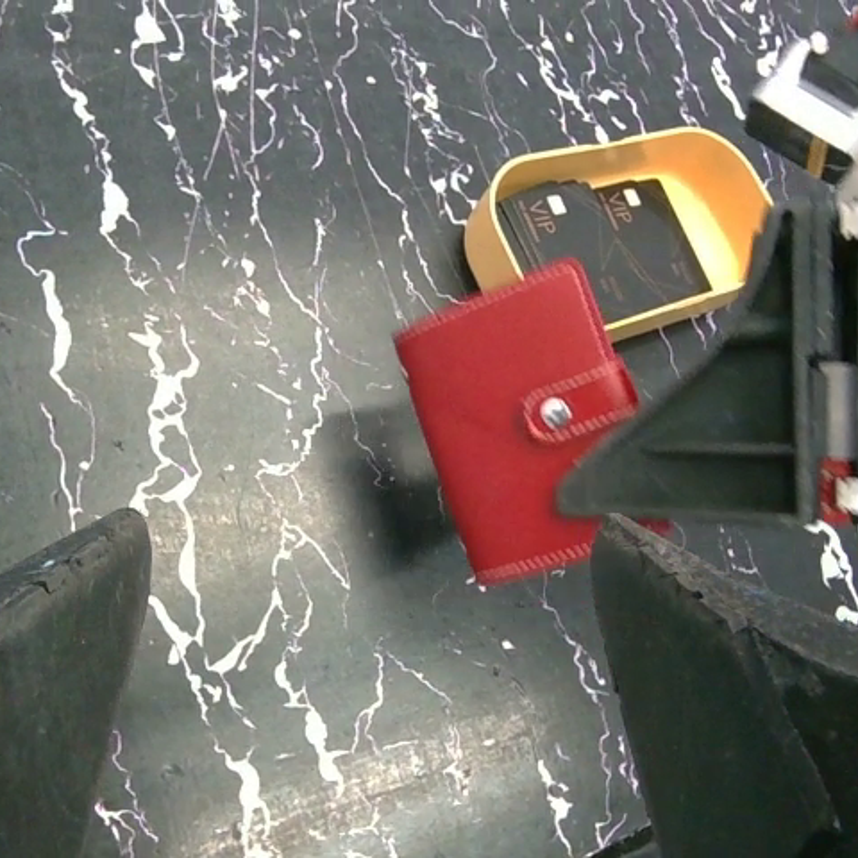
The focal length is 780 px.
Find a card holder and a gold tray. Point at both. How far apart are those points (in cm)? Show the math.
Card holder: at (519, 379), depth ≈ 28.0 cm
Gold tray: at (698, 165), depth ≈ 46.7 cm
Offset across the image ≈ 20.3 cm
Depth offset = 46.7 − 28.0 = 18.7 cm
Straight-line distance = √(offset across the image² + depth offset²) = √(20.3² + 18.7²) = 27.6 cm
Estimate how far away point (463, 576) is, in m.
0.36
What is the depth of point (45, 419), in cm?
32.5
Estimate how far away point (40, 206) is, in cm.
35.3
